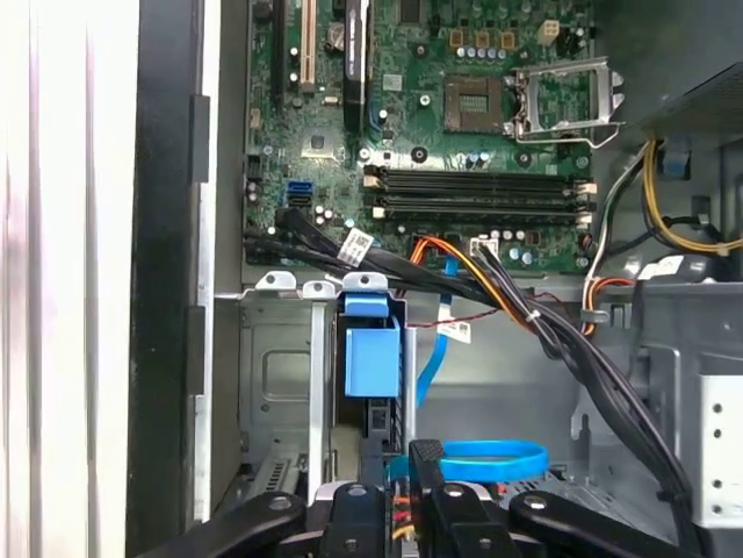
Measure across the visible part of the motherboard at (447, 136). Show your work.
Actual size ≈ 23.0 cm
Edges: (247, 136), (574, 136)
Size in pixels = 574 - 247 = 327 px
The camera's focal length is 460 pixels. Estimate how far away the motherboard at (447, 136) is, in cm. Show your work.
Depth = focal length · actual size / size in pixels = 460 · 23.0 / 327 = 32.4 cm
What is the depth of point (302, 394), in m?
0.333
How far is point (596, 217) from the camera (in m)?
0.338
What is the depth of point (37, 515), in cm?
32.7
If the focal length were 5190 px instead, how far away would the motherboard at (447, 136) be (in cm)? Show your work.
Depth = focal length · actual size / size in pixels = 5190 · 23.0 / 327 = 365.0 cm
